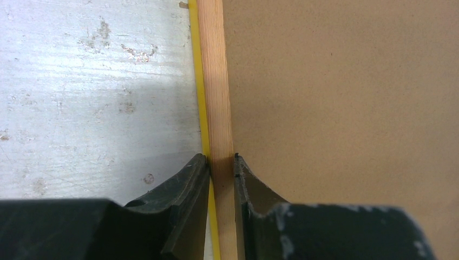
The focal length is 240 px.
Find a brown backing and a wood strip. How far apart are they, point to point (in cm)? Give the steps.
Brown backing: at (343, 65), depth ≈ 17.5 cm
Wood strip: at (212, 49), depth ≈ 13.5 cm
Offset in the image plane ≈ 9.5 cm
Depth offset = 17.5 - 13.5 = 4.0 cm
Straight-line distance = √(offset in the image plane² + depth offset²) = √(9.5² + 4.0²) = 10.3 cm
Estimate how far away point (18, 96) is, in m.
0.12
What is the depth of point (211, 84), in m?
0.14
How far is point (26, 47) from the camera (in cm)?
11.8
